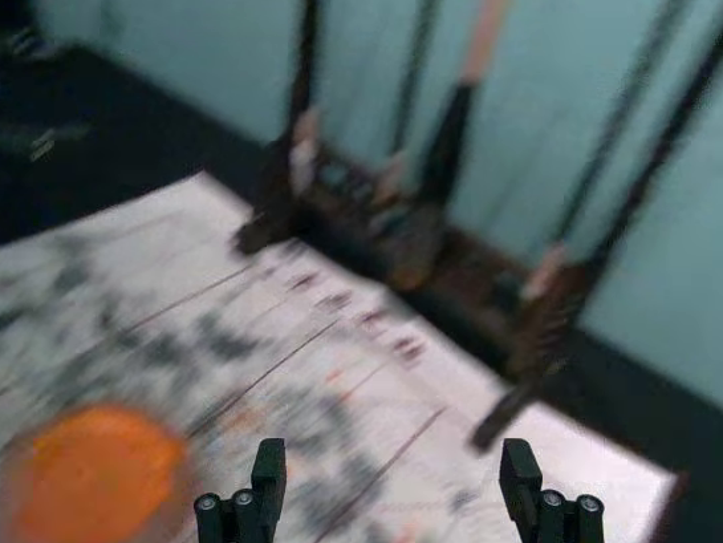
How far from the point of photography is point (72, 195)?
47.6 centimetres

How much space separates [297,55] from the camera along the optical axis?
36.3 cm

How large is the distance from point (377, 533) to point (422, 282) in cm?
15.9

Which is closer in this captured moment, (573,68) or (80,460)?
(80,460)

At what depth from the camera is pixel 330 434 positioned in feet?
1.043

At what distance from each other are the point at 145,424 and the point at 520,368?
0.221 meters

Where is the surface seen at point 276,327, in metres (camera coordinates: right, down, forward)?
(-0.063, 0.041, 0.386)

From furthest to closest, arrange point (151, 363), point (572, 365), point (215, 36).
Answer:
point (215, 36) → point (572, 365) → point (151, 363)

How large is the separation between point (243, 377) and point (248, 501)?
8.50 inches

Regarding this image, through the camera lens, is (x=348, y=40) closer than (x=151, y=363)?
No

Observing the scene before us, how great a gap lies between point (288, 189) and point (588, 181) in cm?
24.4

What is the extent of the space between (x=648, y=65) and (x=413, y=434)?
0.779ft

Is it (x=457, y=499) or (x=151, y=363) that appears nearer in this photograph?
(x=457, y=499)

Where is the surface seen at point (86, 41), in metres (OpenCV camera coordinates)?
(-0.404, -0.338, 0.780)

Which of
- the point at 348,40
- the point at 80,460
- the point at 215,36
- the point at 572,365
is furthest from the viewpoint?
the point at 215,36

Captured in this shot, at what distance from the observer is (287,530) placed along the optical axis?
0.272 meters

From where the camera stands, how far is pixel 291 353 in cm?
36.5

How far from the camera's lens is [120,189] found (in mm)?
495

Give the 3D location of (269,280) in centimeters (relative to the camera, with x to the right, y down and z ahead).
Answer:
(-7.4, 0.8, 42.7)

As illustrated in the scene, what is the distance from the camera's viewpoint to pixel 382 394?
13.66 inches

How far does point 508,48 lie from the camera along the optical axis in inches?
15.58

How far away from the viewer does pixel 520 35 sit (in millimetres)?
386

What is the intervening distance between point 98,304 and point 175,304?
5.3 centimetres
